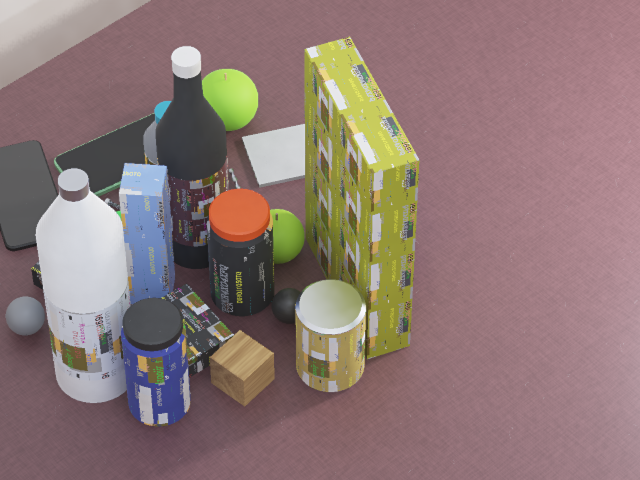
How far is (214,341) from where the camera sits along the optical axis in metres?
2.483

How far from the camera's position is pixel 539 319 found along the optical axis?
2542 mm

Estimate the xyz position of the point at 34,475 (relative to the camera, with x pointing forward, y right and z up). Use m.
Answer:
(2.406, -0.299, -0.247)

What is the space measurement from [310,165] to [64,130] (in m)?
0.373

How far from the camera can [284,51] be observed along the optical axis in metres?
2.811

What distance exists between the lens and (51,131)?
2.724 metres

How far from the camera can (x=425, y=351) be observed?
2.513m

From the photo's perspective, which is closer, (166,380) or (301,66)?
(166,380)

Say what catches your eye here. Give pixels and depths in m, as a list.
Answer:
- phone [23,193]: 2.650 m
- tile [277,155]: 2.692 m

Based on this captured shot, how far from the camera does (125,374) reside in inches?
94.99

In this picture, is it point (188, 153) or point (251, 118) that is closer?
point (188, 153)

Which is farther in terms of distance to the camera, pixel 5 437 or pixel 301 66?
pixel 301 66

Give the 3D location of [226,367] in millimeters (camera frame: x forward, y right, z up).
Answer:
(2438, -99, -135)

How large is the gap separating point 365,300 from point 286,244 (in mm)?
156

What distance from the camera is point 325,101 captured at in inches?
93.07

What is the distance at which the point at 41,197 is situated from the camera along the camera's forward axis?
264.6 cm

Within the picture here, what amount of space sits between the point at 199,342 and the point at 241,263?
0.098 m

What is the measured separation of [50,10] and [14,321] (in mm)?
633
